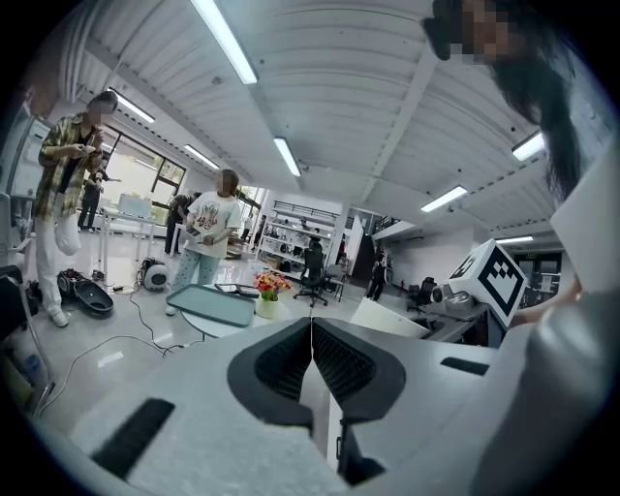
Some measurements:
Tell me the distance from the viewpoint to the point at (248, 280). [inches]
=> 114.2 in
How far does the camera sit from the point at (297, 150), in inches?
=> 106.1 in
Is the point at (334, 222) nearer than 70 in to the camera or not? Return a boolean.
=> False
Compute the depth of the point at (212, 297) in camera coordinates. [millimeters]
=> 566 mm
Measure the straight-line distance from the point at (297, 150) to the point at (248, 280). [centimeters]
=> 289.1 cm
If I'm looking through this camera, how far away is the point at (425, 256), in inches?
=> 171.4 in
